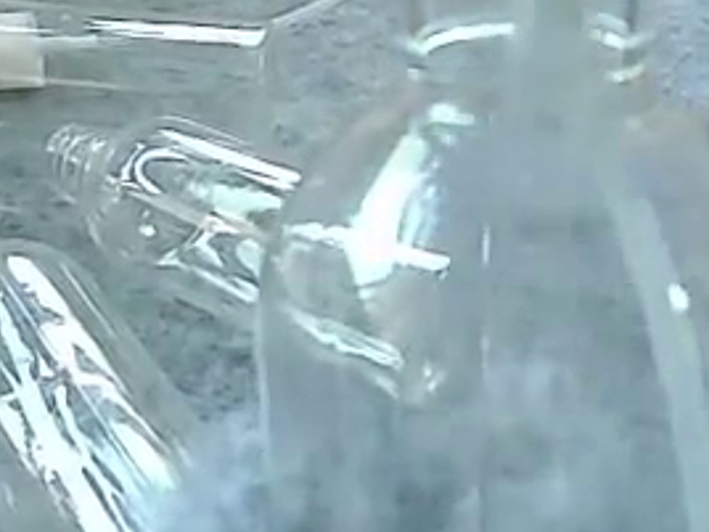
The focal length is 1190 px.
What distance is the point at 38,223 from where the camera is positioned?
1.010 ft

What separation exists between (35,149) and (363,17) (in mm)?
121

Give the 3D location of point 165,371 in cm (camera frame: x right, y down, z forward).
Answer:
(-4.3, 2.4, 27.1)

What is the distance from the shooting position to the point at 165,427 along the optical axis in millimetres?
256

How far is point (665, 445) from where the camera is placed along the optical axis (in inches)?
3.63

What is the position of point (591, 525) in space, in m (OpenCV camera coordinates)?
(0.019, 0.020, 0.092)

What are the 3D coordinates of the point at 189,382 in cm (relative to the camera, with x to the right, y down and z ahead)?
(-3.7, 2.6, 26.9)

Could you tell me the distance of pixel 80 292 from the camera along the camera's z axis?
28.8 cm

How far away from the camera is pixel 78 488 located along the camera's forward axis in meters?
0.24

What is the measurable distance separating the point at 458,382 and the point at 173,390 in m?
0.18

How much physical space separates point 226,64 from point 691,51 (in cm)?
14.9

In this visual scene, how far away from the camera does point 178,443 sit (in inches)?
9.92

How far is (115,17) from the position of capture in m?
0.39

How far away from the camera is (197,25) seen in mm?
385

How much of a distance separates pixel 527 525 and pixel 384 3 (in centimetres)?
32.7

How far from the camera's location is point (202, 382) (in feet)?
0.88
